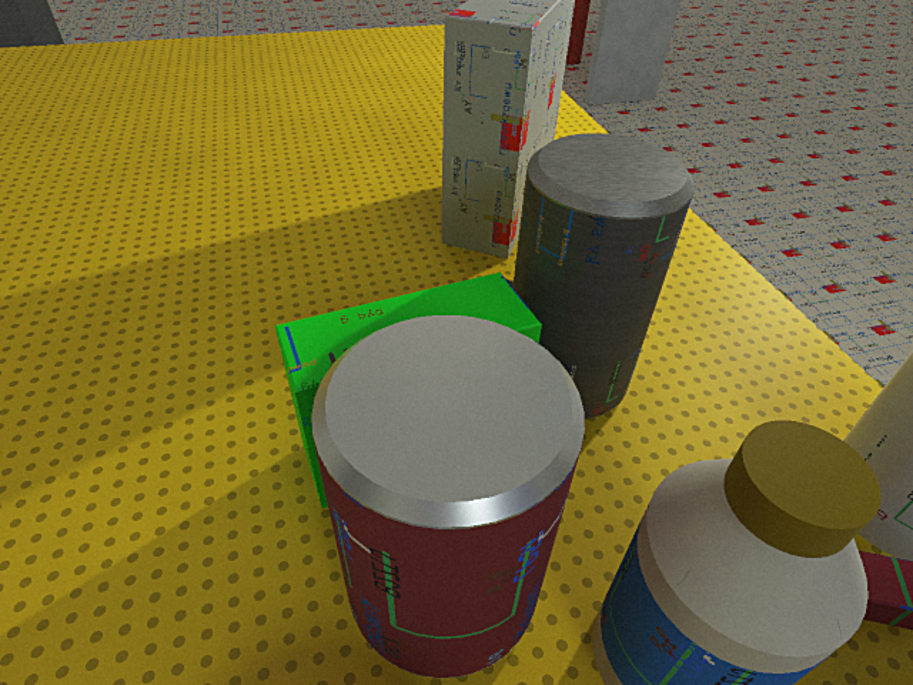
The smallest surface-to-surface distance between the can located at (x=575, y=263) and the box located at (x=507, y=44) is 3.0 in.
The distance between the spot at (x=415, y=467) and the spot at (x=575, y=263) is 4.8 in.
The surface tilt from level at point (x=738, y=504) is 88°.
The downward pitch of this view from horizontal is 43°.
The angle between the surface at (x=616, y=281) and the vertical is 0°.
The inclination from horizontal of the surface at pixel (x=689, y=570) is 56°.
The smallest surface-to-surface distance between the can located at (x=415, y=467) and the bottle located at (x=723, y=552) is 0.9 in.
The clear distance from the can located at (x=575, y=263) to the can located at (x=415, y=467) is 2.3 in.
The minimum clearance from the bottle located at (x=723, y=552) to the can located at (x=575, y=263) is 3.1 in.
